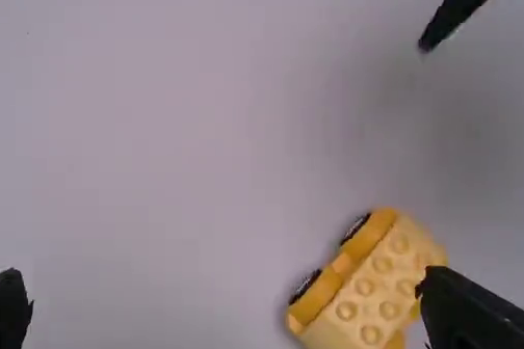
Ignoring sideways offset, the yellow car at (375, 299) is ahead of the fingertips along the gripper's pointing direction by 8.4 centimeters.
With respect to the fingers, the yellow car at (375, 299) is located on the right.
